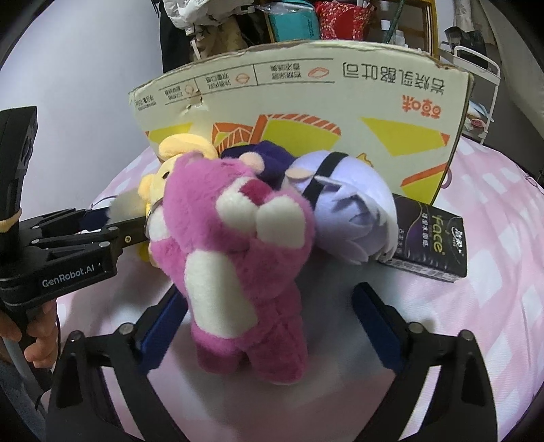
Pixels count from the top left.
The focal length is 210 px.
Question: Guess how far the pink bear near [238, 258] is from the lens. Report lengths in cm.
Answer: Its depth is about 7.7cm.

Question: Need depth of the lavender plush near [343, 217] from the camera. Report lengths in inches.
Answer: Looks like 3.2in.

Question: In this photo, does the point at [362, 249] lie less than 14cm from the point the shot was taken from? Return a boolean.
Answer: true

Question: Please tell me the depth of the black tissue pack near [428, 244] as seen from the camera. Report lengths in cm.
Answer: 9.7cm from the camera.

